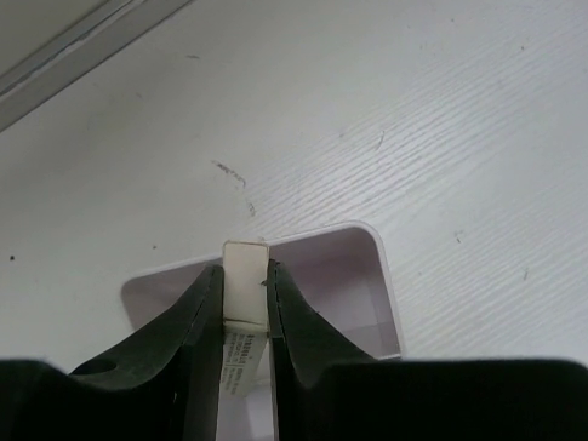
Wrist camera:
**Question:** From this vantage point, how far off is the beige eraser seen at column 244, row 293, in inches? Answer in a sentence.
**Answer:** In camera coordinates, the beige eraser seen at column 244, row 293 has a depth of 5.2 in.

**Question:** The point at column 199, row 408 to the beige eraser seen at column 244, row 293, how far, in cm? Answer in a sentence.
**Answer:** Between the point at column 199, row 408 and the beige eraser seen at column 244, row 293, the distance is 5.1 cm.

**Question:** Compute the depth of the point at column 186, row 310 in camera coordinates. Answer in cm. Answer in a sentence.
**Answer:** Along the camera's viewing axis, the point at column 186, row 310 is 10.2 cm out.

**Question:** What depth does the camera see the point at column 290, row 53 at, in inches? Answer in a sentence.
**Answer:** The point at column 290, row 53 appears at a camera distance of 12.4 in.

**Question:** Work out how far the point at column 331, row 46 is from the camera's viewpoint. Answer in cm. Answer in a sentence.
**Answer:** The distance from the camera to the point at column 331, row 46 is 31.2 cm.

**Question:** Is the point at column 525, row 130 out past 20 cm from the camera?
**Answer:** yes

